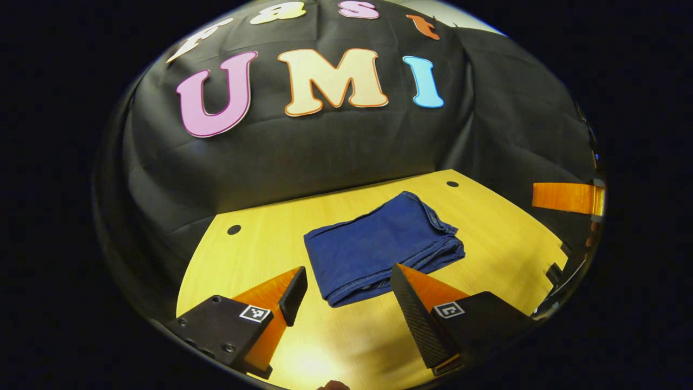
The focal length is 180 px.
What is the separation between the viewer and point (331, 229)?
0.416 m

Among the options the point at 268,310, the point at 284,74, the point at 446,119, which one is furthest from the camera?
the point at 446,119

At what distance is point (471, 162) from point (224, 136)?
3.060ft

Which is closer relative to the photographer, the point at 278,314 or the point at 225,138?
the point at 278,314

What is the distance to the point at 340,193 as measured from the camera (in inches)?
23.97

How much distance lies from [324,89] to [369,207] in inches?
16.68

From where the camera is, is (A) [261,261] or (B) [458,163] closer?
(A) [261,261]

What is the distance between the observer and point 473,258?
301mm

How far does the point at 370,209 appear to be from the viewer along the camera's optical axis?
51.1 cm

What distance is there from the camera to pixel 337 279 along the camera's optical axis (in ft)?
0.931

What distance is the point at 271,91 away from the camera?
1.207 feet

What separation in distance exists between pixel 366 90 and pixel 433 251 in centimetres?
51.8

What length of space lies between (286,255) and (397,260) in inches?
10.15

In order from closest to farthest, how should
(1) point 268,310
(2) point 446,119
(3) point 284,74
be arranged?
1. (1) point 268,310
2. (3) point 284,74
3. (2) point 446,119

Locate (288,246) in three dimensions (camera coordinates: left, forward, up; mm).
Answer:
(146, 410, -137)

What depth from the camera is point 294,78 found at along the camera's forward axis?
1.188 ft

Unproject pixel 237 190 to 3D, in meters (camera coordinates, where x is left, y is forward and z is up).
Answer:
(0.378, 0.518, 0.033)

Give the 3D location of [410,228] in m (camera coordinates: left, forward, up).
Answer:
(-0.141, 0.357, -0.075)

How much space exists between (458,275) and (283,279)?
345 mm

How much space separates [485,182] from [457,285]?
0.585 m

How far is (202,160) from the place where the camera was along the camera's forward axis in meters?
0.416

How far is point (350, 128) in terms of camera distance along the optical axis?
489 mm
